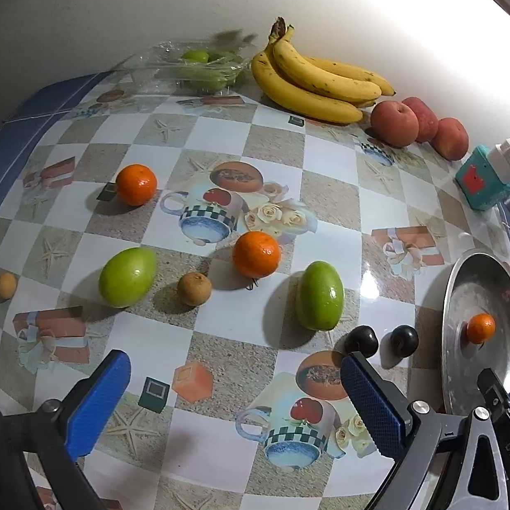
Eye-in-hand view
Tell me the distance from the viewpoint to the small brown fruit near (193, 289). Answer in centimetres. 17.6 cm.
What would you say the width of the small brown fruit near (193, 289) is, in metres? 0.026 m.
